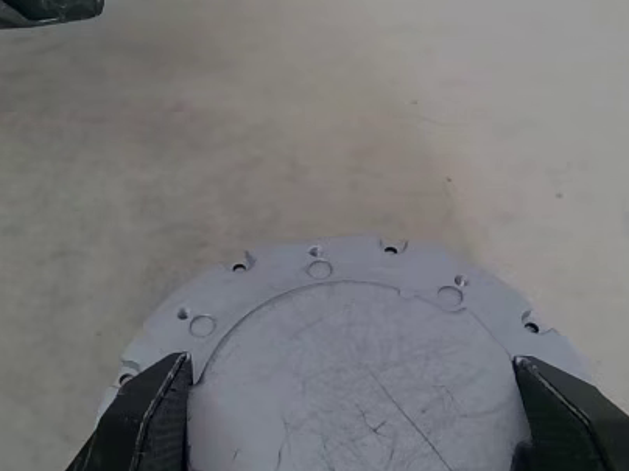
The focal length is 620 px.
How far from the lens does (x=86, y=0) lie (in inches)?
4.57

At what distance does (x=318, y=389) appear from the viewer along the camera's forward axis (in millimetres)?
99

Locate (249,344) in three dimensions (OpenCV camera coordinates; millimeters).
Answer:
(-11, 19, 105)

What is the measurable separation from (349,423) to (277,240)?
0.240 ft

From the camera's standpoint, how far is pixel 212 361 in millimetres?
103

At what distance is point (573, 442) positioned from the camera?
8.0 centimetres

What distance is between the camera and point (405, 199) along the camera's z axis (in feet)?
0.57

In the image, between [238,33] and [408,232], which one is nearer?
[408,232]

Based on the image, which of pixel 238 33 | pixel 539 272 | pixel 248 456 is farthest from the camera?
pixel 238 33

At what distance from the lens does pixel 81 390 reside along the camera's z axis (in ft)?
0.42

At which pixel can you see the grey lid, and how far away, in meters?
(354, 425), 0.094 meters

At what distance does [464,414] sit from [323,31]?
16.7 cm

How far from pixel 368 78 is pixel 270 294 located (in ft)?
0.39

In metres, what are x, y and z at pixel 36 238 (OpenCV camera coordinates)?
(-0.074, 0.001, 0.160)

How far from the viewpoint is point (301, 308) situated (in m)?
0.11

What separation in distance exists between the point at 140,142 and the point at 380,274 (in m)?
0.10

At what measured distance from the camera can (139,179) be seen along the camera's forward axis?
174mm

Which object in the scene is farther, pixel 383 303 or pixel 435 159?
pixel 435 159
